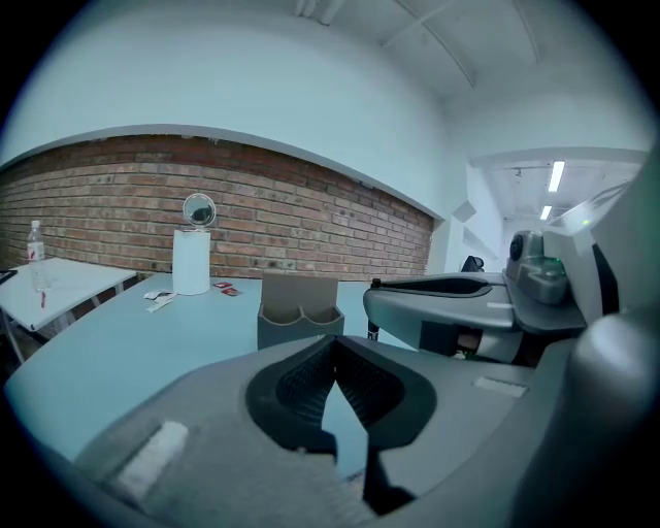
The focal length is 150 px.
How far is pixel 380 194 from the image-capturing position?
1015mm

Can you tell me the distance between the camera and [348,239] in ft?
3.106

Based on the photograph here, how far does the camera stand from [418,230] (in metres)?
1.281

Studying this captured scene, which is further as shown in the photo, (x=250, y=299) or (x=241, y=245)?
(x=241, y=245)

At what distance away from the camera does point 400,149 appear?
0.888m

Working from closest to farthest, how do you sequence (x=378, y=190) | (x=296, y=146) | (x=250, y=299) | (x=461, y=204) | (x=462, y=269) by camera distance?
(x=250, y=299), (x=296, y=146), (x=378, y=190), (x=461, y=204), (x=462, y=269)

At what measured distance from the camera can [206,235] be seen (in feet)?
1.461

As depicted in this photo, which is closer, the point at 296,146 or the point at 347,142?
the point at 296,146

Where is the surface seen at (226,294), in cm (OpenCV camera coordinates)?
(-37.1, 11.3, 48.4)

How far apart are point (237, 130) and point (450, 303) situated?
2.707 ft

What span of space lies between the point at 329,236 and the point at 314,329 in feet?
2.239

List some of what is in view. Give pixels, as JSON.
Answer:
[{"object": "holder", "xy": [299, 315]}]

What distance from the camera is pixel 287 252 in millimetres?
784

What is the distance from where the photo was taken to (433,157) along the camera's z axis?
1.090 meters

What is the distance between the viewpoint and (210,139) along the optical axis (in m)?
0.506

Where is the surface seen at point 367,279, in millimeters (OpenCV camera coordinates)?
(254, 123, 1069)

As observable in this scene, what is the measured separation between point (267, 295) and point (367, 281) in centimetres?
88.2

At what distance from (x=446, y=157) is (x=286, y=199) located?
1671 millimetres
